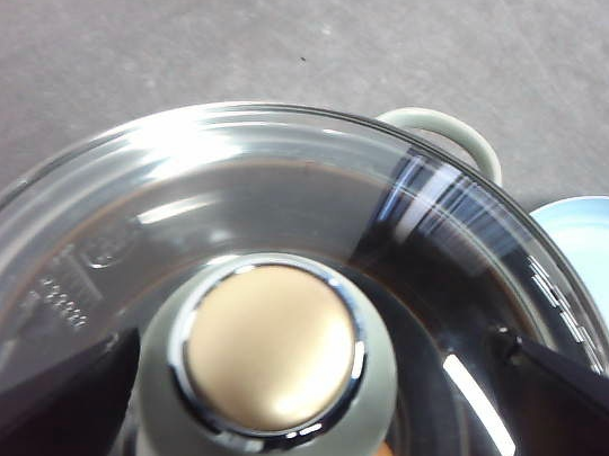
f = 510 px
Given pixel 25,163 and pixel 461,9, return the one farther from the camera. -> Pixel 461,9.
Depth comparison between pixel 14,266 and pixel 469,240: which is farther? -> Pixel 469,240.
Say which is more distant from the camera: pixel 455,169 or pixel 249,8. -> Pixel 249,8.
distance from pixel 249,8 to pixel 455,169 (centimeters)? -> ~30.9 centimetres.
Can you tell if pixel 312,63 is more than 90 centimetres away from the camera? Answer yes or no. -> No.
